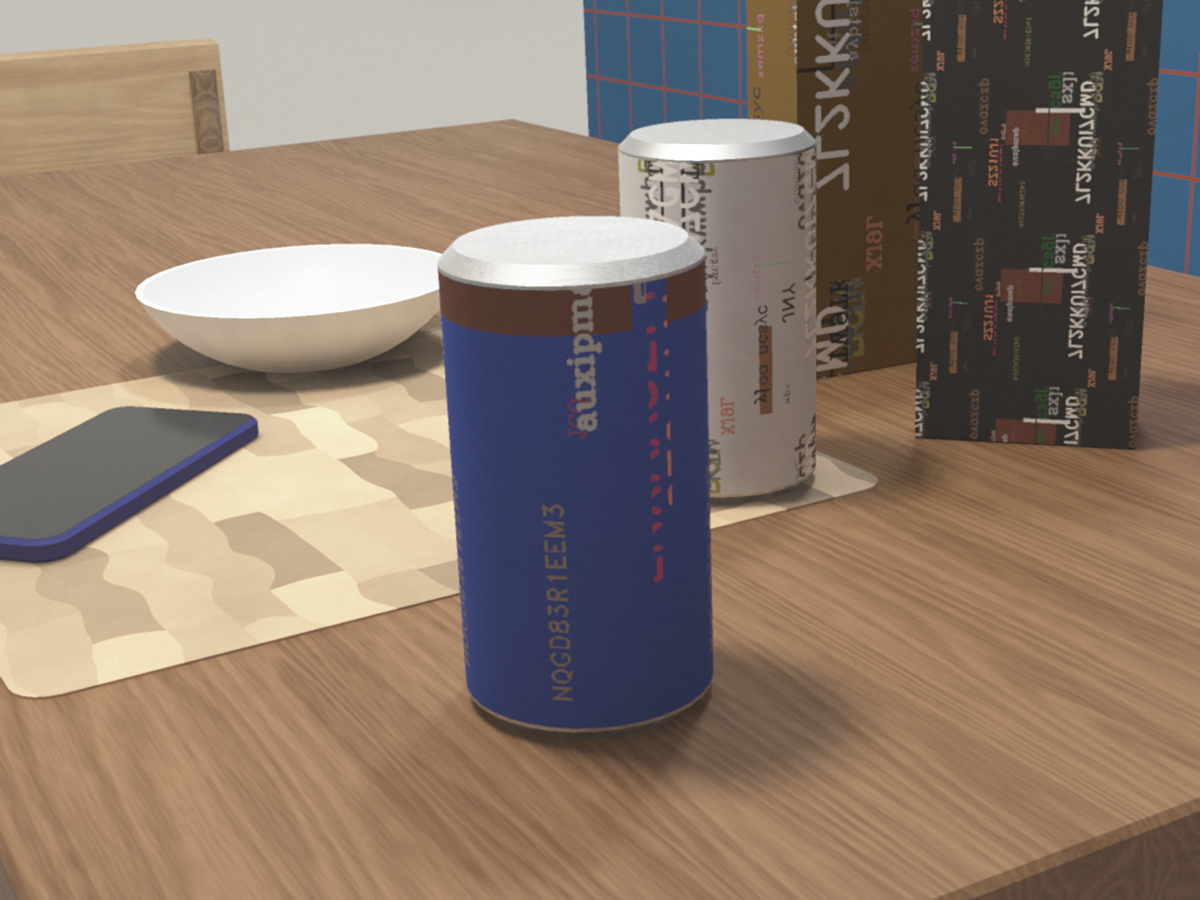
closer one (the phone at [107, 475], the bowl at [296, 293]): the phone
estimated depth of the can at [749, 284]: 571 mm
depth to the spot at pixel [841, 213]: 720 mm
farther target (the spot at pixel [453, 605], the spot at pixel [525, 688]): the spot at pixel [453, 605]
